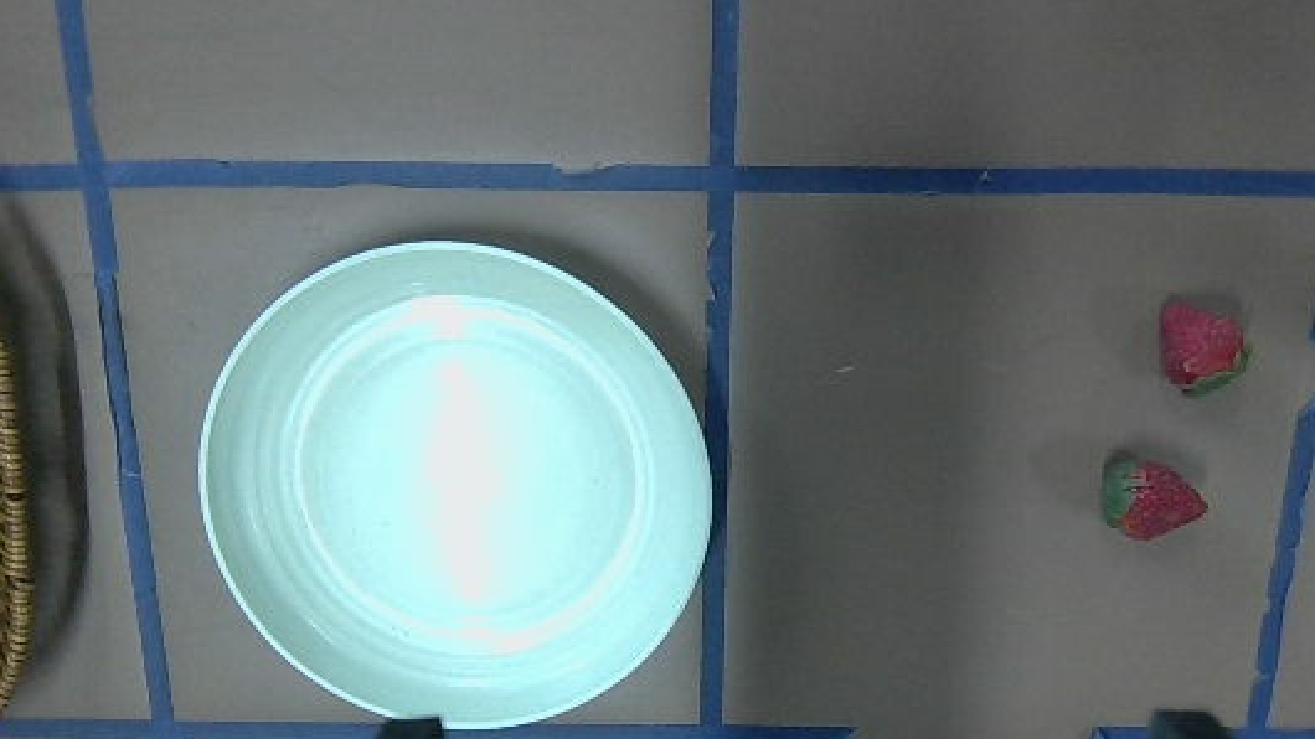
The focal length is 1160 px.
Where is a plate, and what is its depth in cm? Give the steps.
Location: (455, 479)
Endpoints: (201, 444), (708, 522)
Apparent span = sqrt((708 - 201)^2 + (522 - 444)^2) = 513 px
Physical span ≈ 19.7 cm
Distance = focal length * physical span / apparent span = 1160 * 19.7 / 513 = 44.5 cm
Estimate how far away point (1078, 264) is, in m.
0.448
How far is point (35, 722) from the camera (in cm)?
50.4
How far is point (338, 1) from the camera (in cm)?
41.9
